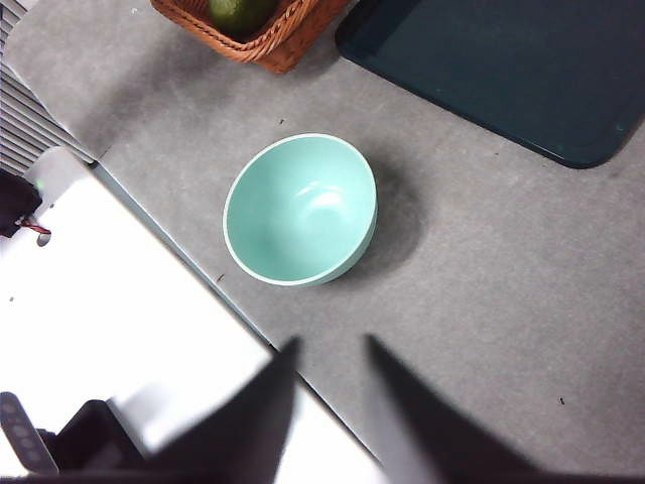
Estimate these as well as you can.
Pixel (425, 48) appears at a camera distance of 403 millimetres.
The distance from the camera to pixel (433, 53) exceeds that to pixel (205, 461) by 329 millimetres.
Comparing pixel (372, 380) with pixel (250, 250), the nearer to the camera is pixel (372, 380).
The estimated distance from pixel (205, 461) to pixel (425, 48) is 404 millimetres.
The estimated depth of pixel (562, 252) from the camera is 313 millimetres.
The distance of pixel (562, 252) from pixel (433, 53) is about 203 millimetres.
